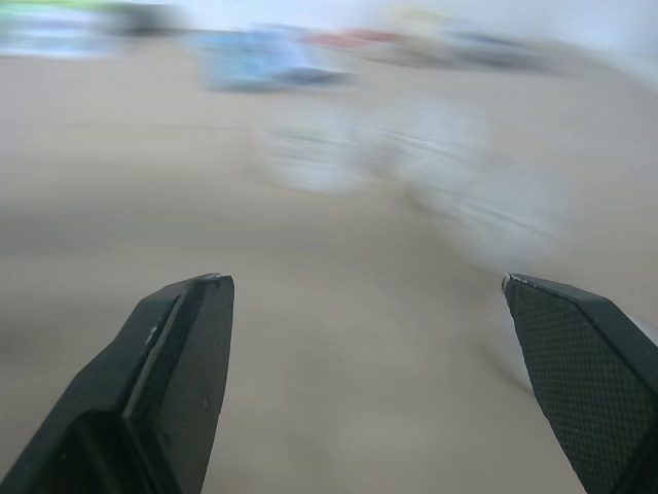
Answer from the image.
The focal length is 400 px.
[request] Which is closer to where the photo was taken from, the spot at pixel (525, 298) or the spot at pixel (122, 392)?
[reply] the spot at pixel (122, 392)
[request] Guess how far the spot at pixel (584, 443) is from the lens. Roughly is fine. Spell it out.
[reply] seventy-one millimetres
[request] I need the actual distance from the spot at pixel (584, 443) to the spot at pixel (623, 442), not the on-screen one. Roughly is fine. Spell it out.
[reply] ten millimetres
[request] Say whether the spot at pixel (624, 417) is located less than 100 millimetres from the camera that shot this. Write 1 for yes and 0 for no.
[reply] 1
